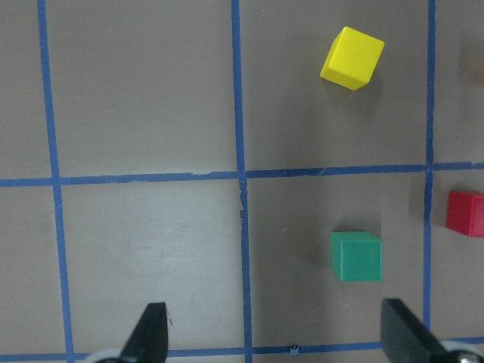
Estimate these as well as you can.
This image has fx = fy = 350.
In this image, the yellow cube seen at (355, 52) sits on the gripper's right.
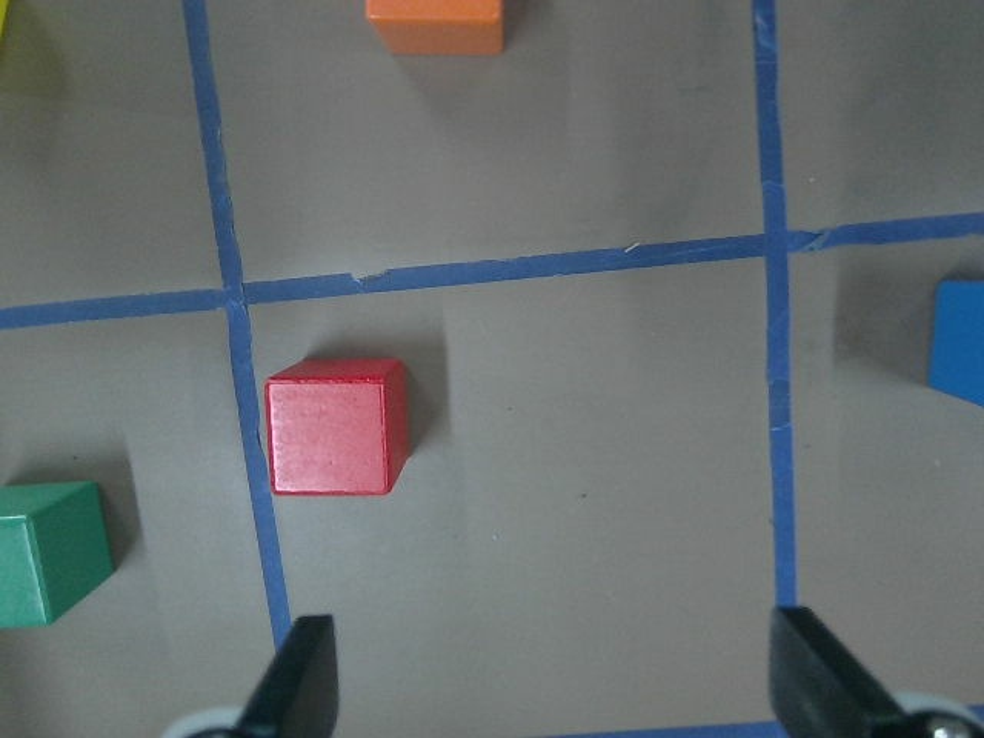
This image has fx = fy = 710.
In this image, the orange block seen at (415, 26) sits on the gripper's left.
